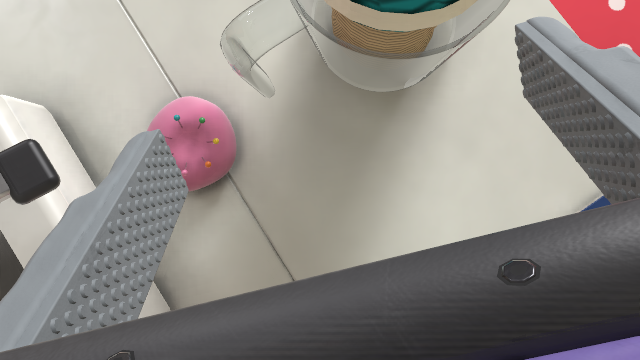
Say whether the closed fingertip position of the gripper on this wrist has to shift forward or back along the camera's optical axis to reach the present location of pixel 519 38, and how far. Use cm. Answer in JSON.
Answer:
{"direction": "back", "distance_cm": 1.9}

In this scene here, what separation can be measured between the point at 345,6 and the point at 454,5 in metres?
0.045

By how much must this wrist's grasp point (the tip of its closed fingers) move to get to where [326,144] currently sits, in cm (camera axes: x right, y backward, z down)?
(-0.2, -23.1, -0.4)

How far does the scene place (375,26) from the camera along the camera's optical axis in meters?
0.261

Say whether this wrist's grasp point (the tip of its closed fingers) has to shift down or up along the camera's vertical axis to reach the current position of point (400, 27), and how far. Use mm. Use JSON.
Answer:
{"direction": "up", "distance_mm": 46}

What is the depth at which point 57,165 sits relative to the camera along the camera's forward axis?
0.372 m

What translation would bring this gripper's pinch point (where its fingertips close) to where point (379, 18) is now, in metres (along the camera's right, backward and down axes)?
(0.019, -0.064, -0.047)

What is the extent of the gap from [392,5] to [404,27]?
0.82 inches

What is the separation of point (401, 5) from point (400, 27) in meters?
0.021

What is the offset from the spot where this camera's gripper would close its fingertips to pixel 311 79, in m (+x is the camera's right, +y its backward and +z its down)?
(-0.012, -0.233, -0.050)

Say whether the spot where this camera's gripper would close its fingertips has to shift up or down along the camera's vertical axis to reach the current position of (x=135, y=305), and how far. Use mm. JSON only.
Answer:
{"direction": "down", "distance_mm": 51}

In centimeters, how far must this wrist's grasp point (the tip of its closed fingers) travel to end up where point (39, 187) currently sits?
13.7

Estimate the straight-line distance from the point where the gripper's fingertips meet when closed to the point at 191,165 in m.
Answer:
0.221

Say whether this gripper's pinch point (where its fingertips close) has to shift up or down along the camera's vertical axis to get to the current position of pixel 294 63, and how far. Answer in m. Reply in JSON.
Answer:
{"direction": "up", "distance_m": 0.062}

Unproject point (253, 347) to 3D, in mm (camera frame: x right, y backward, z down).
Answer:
(-8, -70, 20)

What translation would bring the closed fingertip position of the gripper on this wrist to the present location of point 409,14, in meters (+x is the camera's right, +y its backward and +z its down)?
(0.030, -0.057, -0.047)

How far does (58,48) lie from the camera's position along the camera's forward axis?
0.427 meters

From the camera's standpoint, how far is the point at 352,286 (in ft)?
0.243

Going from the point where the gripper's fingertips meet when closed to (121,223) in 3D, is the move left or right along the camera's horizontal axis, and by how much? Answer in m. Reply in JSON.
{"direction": "left", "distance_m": 0.055}

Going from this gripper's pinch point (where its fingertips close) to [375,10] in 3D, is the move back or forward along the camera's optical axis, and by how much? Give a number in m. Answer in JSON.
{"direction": "forward", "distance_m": 0.058}
